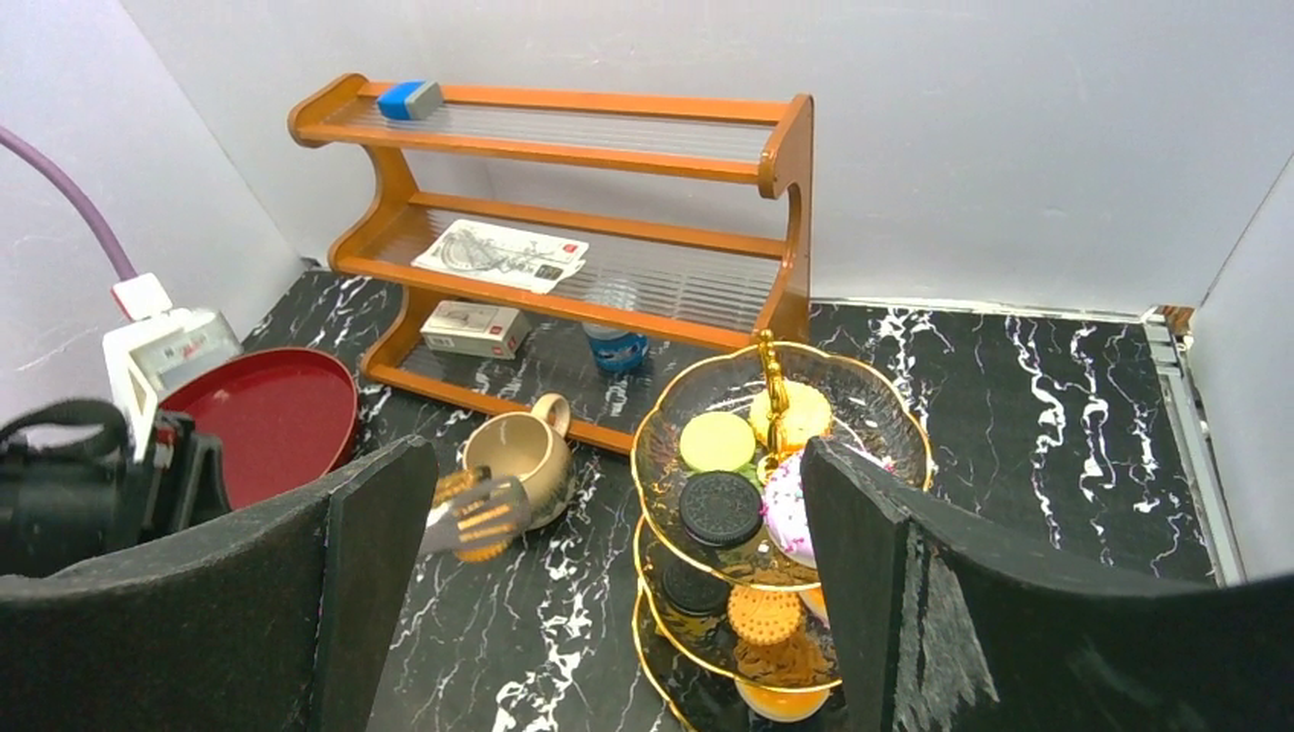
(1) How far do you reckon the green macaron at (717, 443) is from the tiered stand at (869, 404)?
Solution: 8.9 centimeters
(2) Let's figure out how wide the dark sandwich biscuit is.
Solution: 4.2 centimeters
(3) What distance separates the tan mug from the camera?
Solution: 63.2 centimeters
